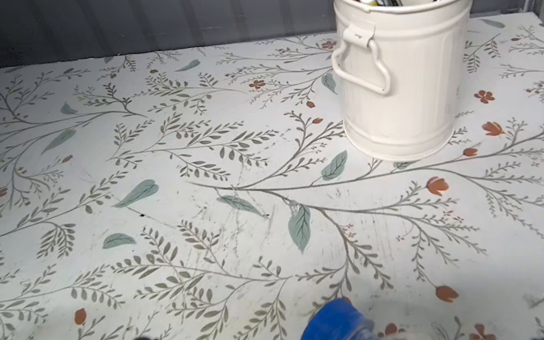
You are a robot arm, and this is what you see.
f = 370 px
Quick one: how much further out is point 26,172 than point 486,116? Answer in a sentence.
Measured from the camera, point 26,172 sits behind point 486,116 by 7.6 cm.

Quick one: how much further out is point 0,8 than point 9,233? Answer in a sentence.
Measured from the camera, point 0,8 sits behind point 9,233 by 17.3 cm.

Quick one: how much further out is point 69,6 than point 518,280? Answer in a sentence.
Measured from the camera, point 69,6 sits behind point 518,280 by 28.1 cm.

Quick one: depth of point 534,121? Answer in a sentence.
The camera's distance to point 534,121 comes out to 26.3 cm.

